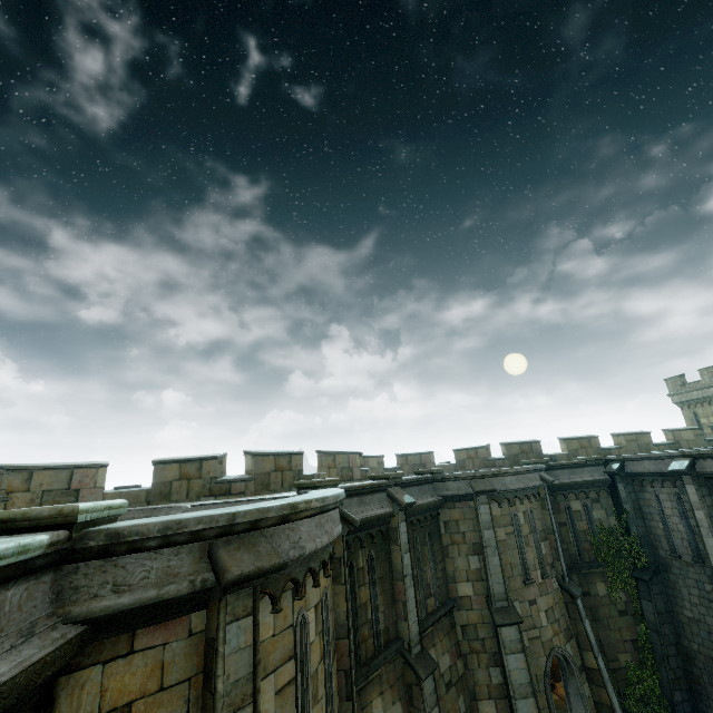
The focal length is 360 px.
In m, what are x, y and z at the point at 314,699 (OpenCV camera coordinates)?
(-0.65, 5.36, 5.58)

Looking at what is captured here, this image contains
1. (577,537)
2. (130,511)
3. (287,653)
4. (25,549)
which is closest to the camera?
(25,549)

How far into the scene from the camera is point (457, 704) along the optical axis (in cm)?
1173

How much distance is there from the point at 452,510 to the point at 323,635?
9.44 metres

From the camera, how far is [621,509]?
17.8 meters

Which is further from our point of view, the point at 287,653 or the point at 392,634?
the point at 392,634

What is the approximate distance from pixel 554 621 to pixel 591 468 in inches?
295

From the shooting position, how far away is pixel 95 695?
11.9ft

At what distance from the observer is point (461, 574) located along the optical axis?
1370 cm

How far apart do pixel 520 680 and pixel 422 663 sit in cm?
446

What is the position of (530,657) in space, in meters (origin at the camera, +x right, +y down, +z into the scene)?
(6.28, 10.85, 12.84)

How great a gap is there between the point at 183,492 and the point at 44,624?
937cm

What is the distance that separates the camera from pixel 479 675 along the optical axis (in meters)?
12.6

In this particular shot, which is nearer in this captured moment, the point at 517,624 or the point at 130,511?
the point at 130,511

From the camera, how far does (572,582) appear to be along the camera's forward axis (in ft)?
49.8

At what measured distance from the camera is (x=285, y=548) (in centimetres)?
530

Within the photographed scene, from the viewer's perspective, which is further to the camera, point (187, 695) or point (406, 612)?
point (406, 612)

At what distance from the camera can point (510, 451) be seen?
2150 centimetres

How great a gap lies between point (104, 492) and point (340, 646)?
8794 mm

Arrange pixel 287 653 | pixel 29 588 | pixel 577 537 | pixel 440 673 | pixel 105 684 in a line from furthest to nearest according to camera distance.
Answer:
pixel 577 537 → pixel 440 673 → pixel 287 653 → pixel 105 684 → pixel 29 588

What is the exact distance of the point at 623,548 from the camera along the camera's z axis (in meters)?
16.9

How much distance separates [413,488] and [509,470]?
4402 mm

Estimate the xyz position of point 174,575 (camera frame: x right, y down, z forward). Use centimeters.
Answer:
(-209, 251, 408)
